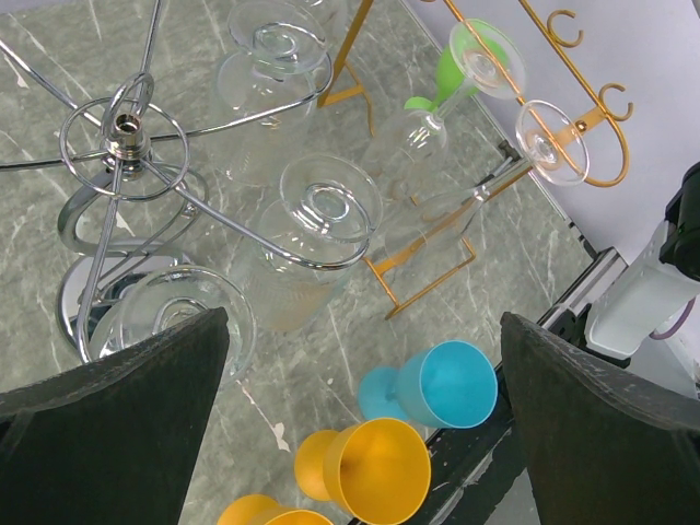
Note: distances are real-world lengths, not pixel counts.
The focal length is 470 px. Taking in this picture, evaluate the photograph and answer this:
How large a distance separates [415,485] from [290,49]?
35.4 cm

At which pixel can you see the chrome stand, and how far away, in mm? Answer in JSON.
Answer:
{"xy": [125, 129], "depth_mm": 222}

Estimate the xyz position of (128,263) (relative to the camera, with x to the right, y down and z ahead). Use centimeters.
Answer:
(-23.5, 0.1, 51.8)

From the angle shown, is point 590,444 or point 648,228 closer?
point 590,444

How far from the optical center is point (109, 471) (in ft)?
0.291

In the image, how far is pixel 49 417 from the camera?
7.4 centimetres

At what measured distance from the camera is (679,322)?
2.555 feet

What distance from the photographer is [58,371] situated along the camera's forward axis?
1.553 ft

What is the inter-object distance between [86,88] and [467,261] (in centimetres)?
54.4

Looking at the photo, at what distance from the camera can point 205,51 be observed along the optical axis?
65.7cm

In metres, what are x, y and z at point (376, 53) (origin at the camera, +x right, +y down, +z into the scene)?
(0.046, -0.346, 0.777)

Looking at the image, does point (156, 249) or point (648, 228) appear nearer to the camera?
point (156, 249)

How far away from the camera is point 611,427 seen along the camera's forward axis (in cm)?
7.5

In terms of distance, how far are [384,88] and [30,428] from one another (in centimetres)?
75.7

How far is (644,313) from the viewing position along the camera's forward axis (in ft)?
1.577

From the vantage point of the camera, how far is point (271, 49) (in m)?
0.271

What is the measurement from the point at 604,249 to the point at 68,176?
0.840m

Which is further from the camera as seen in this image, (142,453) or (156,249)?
(156,249)
